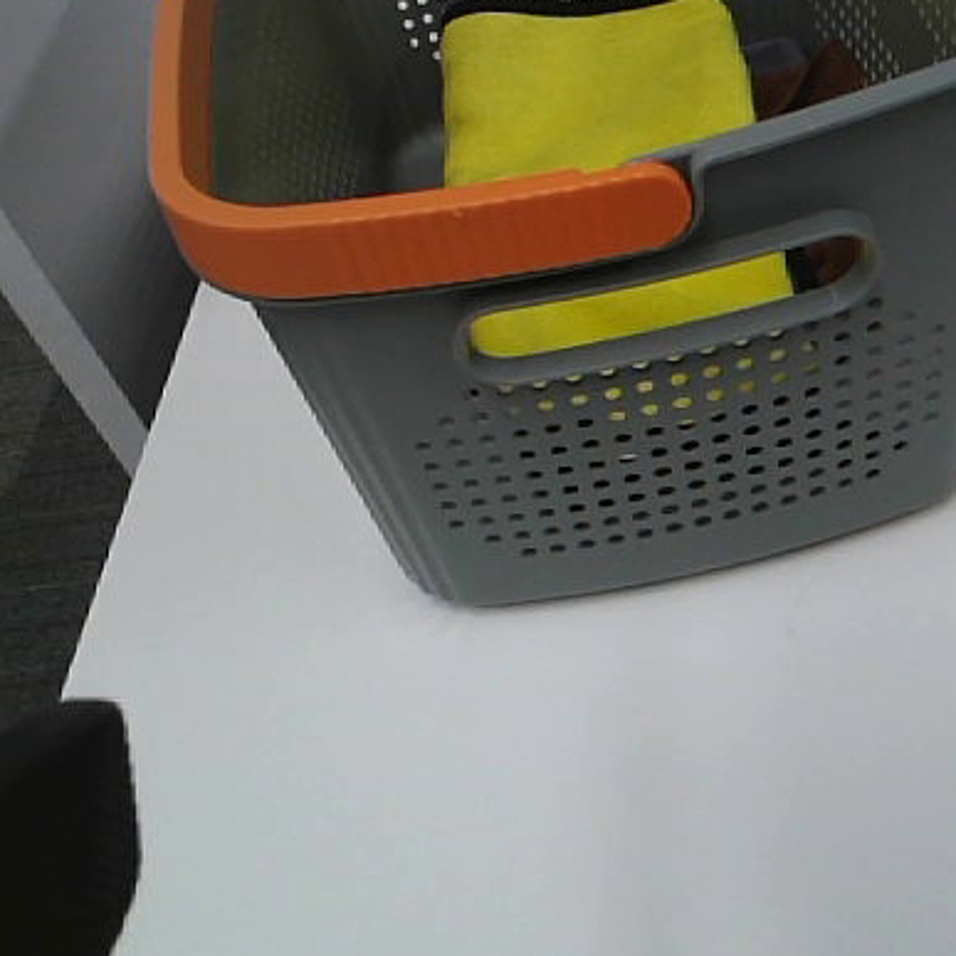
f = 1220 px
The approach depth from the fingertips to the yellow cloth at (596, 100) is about 44.5 centimeters.
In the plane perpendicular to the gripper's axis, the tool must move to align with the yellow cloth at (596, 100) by 0.7 centimeters left and 3.3 centimeters up.
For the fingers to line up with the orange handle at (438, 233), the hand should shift 4.2 centimeters left.
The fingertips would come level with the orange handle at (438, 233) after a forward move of 18.8 centimeters.
